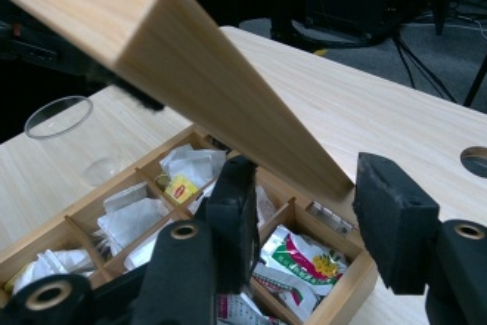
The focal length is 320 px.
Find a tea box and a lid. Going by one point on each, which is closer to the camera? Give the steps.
Tea box: at (335, 305), depth: about 20.4 cm
Lid: at (210, 61), depth: about 4.9 cm
Compare the depths: 4.9 < 20.4
Closer to the camera: lid
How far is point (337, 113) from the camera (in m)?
0.448
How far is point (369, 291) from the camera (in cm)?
26.8
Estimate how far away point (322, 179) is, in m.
0.090
